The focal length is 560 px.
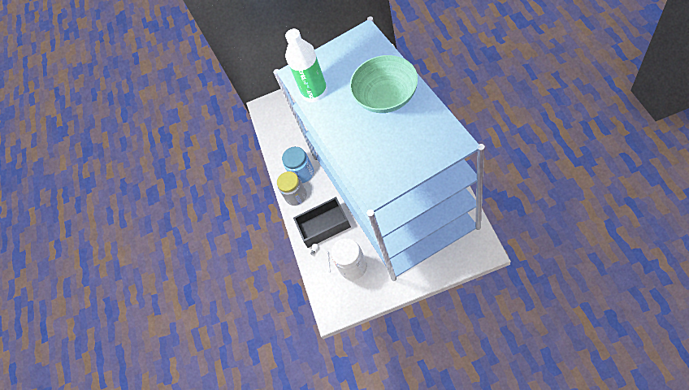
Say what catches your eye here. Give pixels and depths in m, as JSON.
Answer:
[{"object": "jar", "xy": [348, 258], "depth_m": 1.434}, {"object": "tray", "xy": [322, 222], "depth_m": 1.628}, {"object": "bowl", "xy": [383, 84], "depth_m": 1.291}]

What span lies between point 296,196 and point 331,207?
0.346 ft

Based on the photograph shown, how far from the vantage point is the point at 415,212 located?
1.278m

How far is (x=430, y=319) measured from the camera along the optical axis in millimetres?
2383

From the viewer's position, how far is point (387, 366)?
2327mm

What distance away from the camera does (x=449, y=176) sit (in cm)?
130.4

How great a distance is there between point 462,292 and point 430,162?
1369 mm

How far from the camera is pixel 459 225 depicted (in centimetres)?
153.3

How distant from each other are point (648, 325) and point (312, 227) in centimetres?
148.5

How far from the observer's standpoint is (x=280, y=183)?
1.605 meters

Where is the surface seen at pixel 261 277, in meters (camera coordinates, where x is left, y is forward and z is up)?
(0.394, 2.630, -0.390)

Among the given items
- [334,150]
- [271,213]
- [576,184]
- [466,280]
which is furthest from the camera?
[271,213]

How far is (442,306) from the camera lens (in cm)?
239.8

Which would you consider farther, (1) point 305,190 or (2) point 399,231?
(1) point 305,190

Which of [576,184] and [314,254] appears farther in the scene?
[576,184]

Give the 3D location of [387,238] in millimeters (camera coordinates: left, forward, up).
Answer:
(-110, 1409, -110)

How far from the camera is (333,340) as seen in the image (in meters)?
2.424

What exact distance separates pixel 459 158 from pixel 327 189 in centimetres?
59.4
